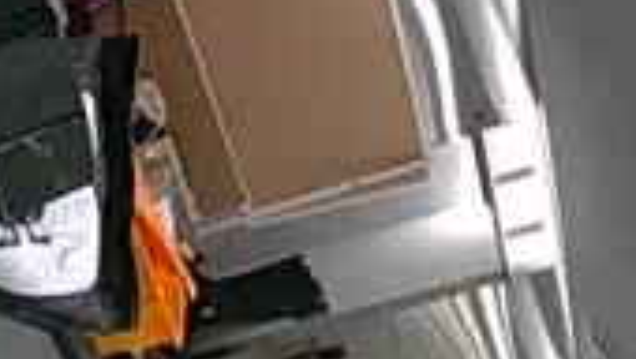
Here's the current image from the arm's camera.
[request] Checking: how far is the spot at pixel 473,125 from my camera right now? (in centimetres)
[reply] 468.7 centimetres
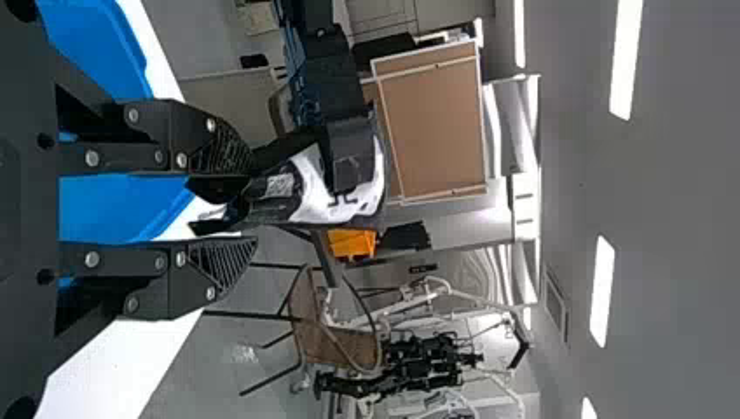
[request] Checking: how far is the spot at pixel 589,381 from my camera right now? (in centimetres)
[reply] 434.2 centimetres
